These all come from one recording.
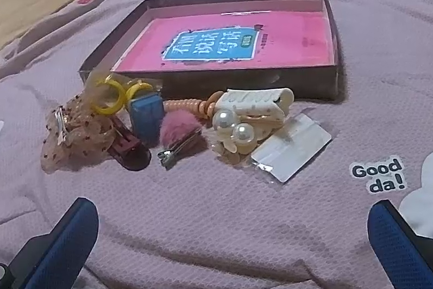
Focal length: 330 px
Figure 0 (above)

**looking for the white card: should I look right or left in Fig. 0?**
right

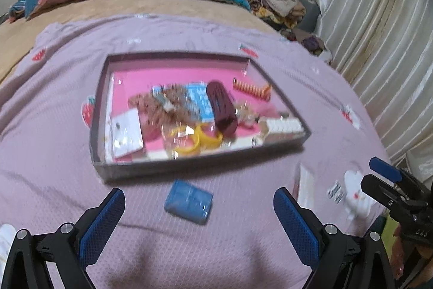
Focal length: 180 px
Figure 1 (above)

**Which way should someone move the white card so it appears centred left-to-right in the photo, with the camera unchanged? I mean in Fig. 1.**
right

